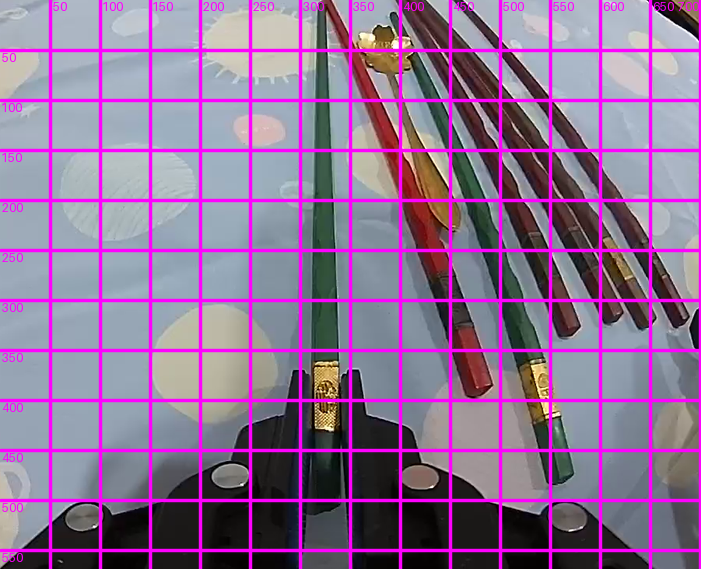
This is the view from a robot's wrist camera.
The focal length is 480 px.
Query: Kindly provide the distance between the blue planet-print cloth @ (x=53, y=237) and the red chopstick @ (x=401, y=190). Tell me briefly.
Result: About 12.4 cm, straight-line.
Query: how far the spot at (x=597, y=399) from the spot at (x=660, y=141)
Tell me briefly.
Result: About 18.3 cm.
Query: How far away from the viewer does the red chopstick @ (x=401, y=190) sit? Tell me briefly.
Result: Somewhere near 17.2 cm.
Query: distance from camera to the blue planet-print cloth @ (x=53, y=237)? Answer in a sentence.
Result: I'd estimate 13.7 cm.
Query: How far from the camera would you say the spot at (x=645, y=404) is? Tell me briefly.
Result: Close to 14.7 cm.
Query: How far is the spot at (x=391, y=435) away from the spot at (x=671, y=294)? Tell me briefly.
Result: Close to 15.2 cm.
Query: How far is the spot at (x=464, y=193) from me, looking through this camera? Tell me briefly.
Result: Approximately 17.9 cm.
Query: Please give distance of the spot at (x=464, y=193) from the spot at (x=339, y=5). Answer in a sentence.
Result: That's roughly 14.1 cm.
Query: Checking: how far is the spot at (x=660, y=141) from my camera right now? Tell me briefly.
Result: Maybe 23.5 cm.
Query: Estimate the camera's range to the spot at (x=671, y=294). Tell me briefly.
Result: 17.0 cm or so.
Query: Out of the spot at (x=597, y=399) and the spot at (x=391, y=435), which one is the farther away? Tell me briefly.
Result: Farther: the spot at (x=597, y=399)
